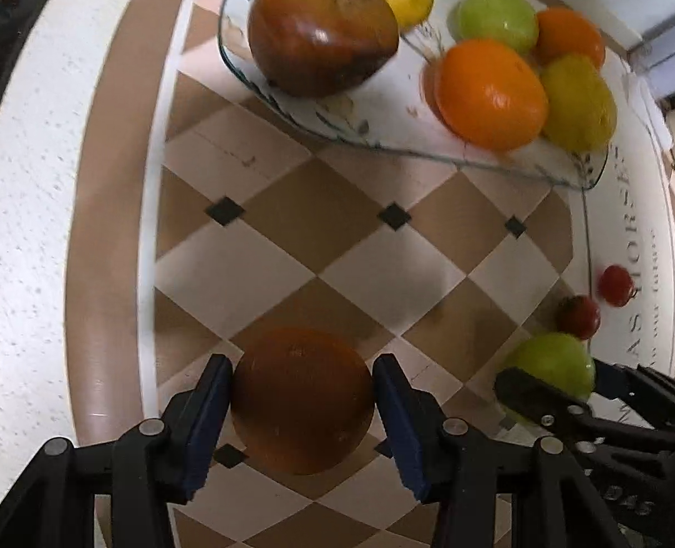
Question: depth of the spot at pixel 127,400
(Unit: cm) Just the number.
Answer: 13.3

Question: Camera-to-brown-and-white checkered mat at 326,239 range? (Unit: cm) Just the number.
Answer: 16.0

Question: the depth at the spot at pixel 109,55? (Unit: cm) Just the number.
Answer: 13.8

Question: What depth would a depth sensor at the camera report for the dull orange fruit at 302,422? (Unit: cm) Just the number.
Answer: 10.1

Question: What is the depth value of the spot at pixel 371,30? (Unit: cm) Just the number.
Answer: 11.0

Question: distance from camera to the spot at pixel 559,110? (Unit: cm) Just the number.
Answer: 15.4

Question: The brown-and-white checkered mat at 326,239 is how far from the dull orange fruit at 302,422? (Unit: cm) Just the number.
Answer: 8.7

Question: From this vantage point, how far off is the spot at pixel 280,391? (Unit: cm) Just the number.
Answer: 10.3

